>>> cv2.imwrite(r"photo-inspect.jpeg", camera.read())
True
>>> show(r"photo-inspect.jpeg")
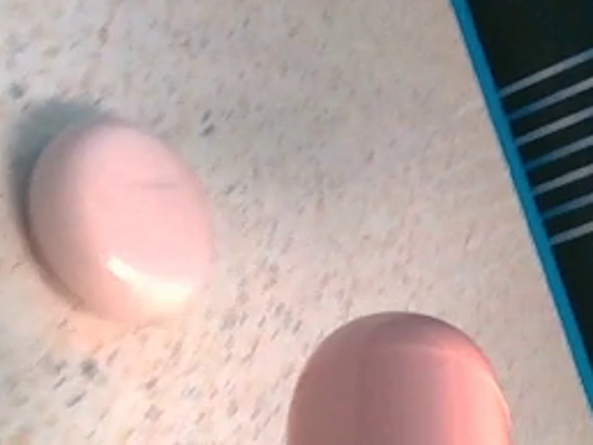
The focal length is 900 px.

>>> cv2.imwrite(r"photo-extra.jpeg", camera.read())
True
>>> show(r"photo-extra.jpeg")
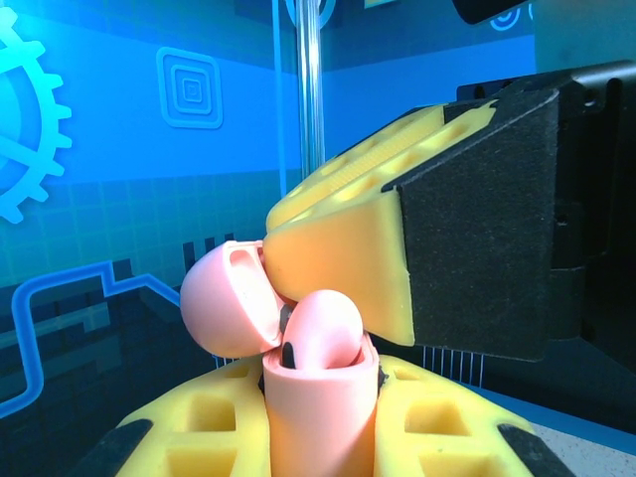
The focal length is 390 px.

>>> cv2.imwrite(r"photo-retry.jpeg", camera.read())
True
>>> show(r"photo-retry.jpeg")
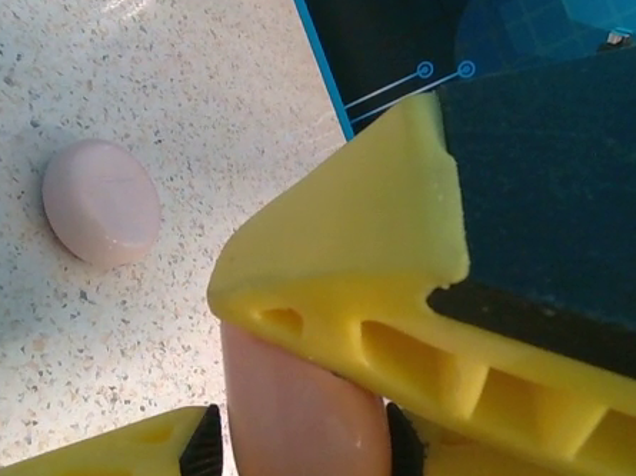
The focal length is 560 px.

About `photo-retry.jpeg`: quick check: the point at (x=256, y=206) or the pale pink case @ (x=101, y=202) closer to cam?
pale pink case @ (x=101, y=202)
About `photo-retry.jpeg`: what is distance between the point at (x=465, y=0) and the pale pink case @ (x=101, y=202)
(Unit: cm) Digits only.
50.2
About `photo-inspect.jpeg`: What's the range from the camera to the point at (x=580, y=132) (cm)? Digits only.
59.8
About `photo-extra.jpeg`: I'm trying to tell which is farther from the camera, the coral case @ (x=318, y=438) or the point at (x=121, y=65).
point at (x=121, y=65)
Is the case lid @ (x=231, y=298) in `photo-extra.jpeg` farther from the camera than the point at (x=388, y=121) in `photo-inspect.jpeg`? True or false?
false
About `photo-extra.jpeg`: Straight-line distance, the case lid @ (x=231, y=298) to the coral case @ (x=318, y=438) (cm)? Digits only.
2.6
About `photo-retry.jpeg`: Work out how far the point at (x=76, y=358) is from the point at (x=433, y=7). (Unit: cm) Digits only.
53.3
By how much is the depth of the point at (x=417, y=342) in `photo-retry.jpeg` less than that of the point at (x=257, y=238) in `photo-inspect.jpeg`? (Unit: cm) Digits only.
21.8
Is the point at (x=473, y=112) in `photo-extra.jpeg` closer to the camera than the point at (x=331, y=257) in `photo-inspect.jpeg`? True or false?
true
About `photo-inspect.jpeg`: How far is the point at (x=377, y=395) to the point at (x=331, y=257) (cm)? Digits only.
24.6
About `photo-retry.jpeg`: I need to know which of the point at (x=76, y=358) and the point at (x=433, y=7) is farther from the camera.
point at (x=433, y=7)
